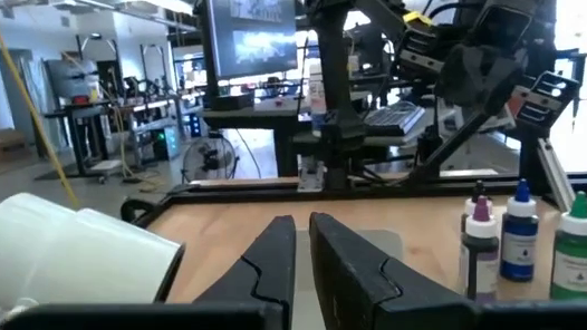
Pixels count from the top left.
1. In comparison to the white cylinder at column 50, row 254, how is the blue-tipped bottle at column 521, row 221 placed relative to the camera: farther or closer?
farther
2. what's the camera-frame offset from the green-tipped bottle at column 576, row 256 to the white cylinder at column 50, row 254 (left/right, up/down, forward/back)? Give it in inches.
left: 18.6 in; up: 0.9 in; back: 3.2 in
3. in this photo, which way does the blue-tipped bottle at column 521, row 221 have to slide to end up at the white cylinder: right or left?
left
